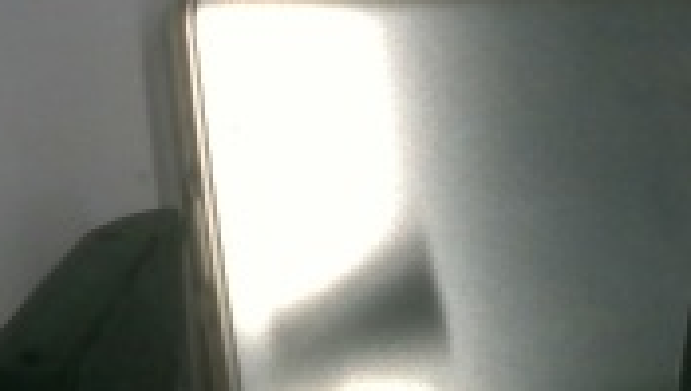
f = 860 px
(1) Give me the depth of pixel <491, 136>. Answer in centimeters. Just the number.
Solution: 14.5
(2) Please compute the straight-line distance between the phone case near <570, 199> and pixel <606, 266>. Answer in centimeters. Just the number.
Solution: 1.4
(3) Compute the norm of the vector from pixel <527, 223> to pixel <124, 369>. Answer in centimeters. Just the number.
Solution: 8.8
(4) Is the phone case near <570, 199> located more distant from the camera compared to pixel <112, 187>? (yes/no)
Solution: yes
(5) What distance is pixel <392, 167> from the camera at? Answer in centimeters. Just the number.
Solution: 13.8
